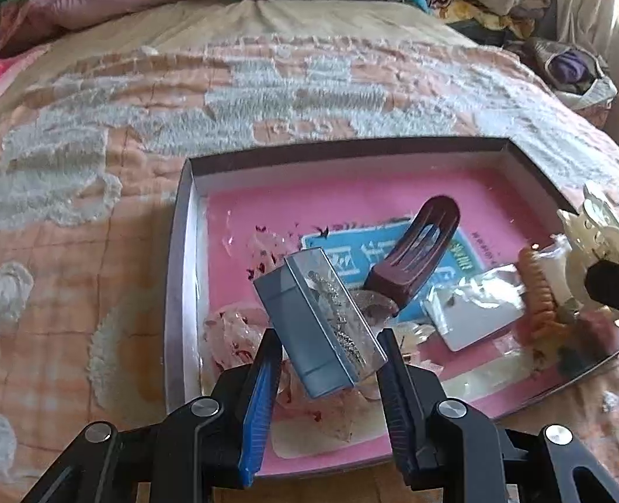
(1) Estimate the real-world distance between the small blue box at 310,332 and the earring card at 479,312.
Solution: 14.9 cm.
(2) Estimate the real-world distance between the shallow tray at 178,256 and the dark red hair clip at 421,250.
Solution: 15.8 cm.
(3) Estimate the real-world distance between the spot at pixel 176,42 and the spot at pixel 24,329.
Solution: 59.5 cm.
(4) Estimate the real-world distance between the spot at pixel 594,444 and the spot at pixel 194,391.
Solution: 25.4 cm.
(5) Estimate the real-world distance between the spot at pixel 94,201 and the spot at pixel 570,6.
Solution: 195.0 cm.
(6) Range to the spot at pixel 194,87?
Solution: 41.5 cm.
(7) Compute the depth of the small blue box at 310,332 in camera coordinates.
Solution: 10.1 cm.
